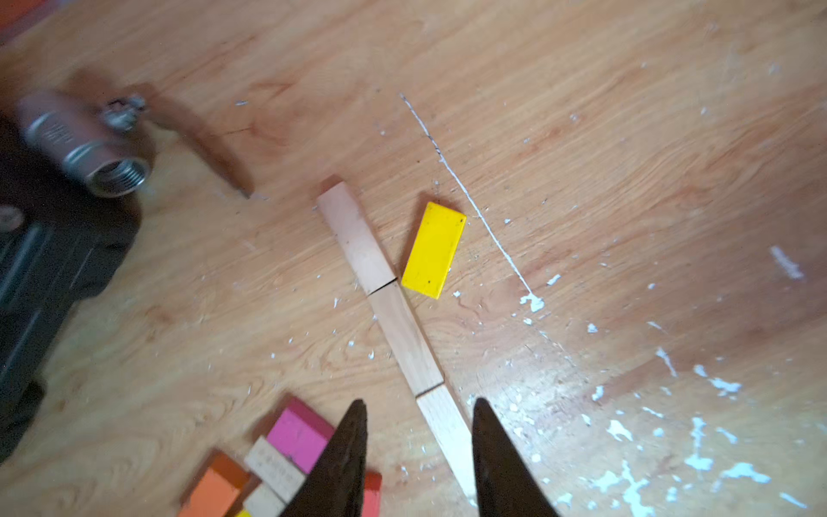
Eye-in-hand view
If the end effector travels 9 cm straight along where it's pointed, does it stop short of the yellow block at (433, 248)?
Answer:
Yes.
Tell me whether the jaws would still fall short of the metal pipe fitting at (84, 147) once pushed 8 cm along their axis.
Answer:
Yes.
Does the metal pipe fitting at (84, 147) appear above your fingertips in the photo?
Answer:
Yes.
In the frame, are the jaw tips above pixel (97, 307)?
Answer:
No.
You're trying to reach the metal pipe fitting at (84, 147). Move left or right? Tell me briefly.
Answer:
From what I can see, left.
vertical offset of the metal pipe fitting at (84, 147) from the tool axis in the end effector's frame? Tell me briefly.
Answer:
Go 5.9 cm up.
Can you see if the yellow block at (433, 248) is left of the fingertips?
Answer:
No.
